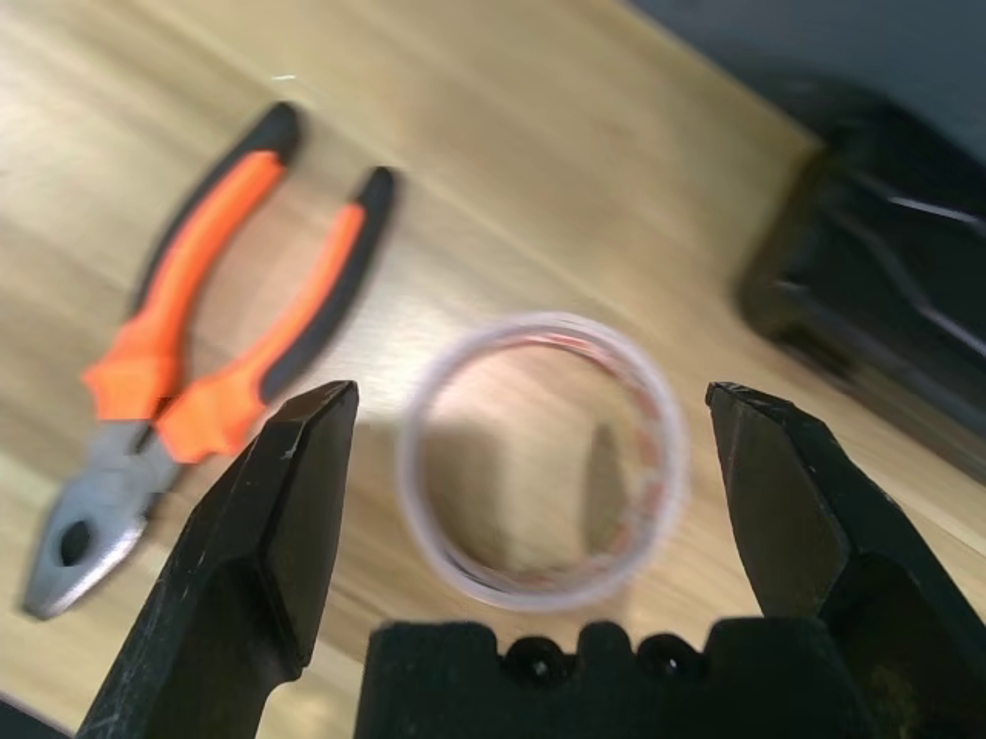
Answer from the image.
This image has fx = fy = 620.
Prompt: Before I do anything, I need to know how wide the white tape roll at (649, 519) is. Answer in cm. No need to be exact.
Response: 9 cm

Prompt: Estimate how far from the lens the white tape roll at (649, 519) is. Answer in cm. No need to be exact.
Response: 20 cm

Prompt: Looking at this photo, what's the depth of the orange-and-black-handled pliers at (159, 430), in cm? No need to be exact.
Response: 17 cm

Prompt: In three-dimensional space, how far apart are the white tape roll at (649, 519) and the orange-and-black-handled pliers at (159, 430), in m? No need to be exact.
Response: 0.15 m

